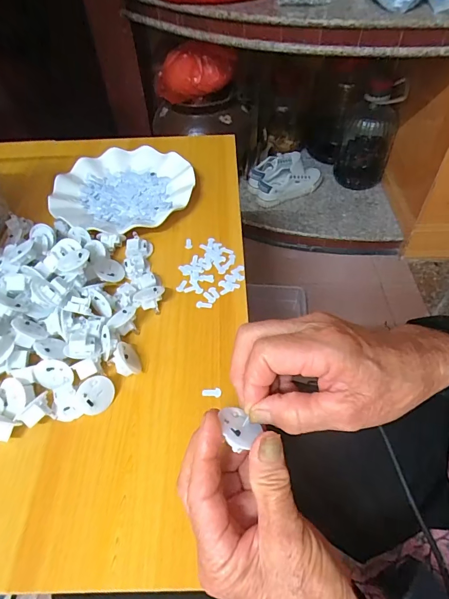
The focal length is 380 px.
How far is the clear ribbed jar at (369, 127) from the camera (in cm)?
118.8
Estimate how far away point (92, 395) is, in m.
0.323
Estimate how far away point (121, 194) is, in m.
0.504
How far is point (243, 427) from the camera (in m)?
0.241
